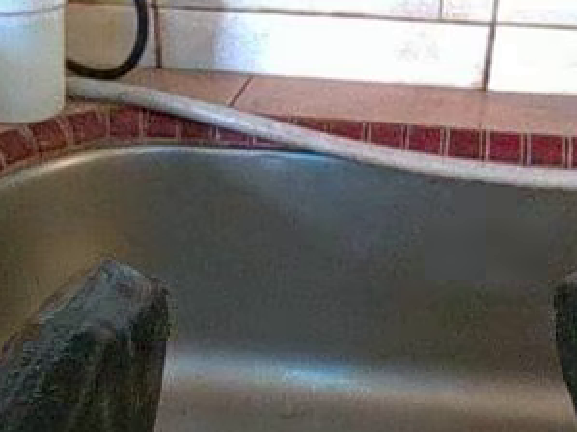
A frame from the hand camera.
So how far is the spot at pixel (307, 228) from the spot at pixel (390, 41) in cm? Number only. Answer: 12.5
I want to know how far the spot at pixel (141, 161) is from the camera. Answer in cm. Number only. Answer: 38.6
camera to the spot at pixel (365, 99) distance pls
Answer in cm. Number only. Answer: 42.6
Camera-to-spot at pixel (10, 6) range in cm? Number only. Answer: 35.3
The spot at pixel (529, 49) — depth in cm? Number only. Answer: 42.8
